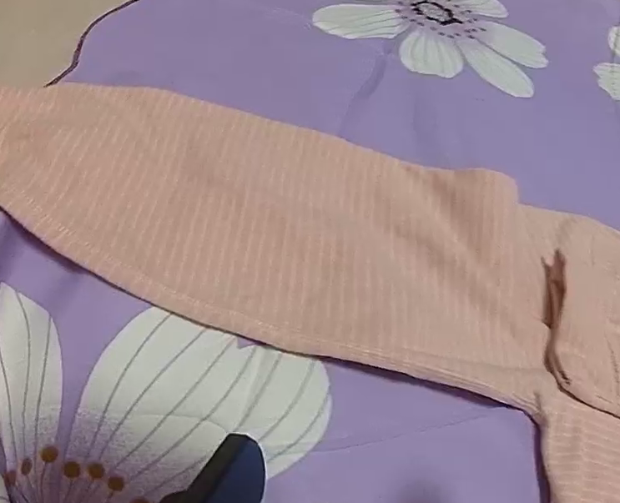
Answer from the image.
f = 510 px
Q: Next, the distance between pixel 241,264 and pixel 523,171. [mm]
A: 215
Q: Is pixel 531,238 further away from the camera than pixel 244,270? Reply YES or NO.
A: YES
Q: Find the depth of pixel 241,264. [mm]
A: 225
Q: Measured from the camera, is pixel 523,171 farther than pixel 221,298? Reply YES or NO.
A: YES
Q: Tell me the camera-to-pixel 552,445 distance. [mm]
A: 201
